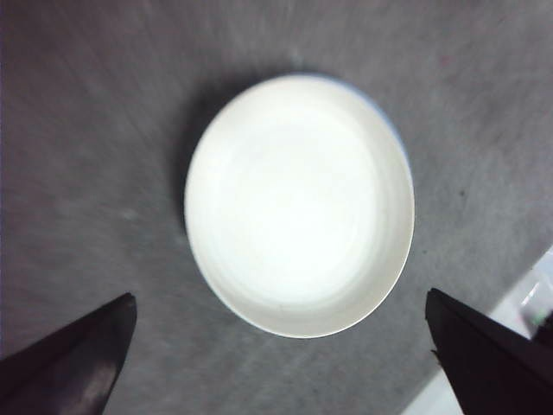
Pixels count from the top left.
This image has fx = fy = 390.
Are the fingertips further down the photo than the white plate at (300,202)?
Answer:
yes
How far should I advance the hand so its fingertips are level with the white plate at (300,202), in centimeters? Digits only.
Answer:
21.6
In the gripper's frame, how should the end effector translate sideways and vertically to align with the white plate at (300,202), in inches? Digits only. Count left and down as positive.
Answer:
(-0.6, 1.7)
